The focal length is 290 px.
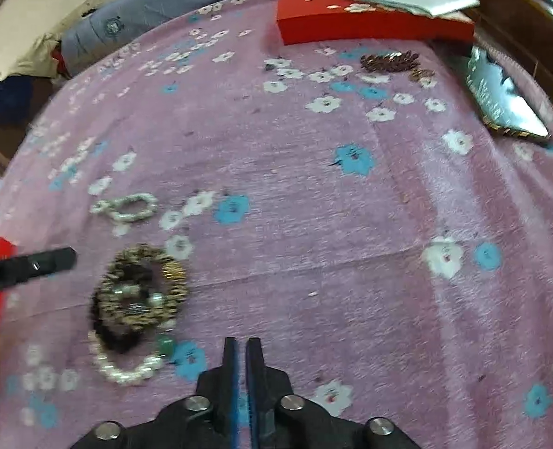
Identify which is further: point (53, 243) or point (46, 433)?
point (53, 243)

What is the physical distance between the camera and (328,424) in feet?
0.207

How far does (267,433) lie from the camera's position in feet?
0.206

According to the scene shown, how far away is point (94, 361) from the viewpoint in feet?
0.499

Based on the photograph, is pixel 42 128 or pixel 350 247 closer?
pixel 350 247

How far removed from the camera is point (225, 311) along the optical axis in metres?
0.151

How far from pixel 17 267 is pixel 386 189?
22.0cm

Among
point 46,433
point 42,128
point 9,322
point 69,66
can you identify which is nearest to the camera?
point 46,433

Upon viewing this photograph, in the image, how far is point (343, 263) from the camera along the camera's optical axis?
15.0cm

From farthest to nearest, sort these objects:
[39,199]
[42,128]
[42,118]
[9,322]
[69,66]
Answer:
[69,66], [42,118], [42,128], [39,199], [9,322]

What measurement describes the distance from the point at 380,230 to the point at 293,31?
0.831ft

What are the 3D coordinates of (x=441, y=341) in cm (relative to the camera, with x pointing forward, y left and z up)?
(11.7, -8.4, -5.3)

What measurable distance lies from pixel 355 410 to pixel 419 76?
0.265m

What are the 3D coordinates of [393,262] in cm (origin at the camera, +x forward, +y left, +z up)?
(14.3, -6.3, -1.8)

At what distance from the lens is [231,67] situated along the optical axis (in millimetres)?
288

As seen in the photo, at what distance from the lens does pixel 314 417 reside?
0.218 feet

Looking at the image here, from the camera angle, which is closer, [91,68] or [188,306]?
[188,306]

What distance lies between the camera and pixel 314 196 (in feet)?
0.575

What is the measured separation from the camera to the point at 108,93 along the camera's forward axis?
37.7 centimetres

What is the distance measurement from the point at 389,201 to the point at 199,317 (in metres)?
0.130

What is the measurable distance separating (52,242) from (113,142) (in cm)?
13.0

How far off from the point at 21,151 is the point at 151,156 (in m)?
0.471

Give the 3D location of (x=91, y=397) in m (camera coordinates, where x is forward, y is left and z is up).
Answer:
(0.138, 0.124, -0.115)
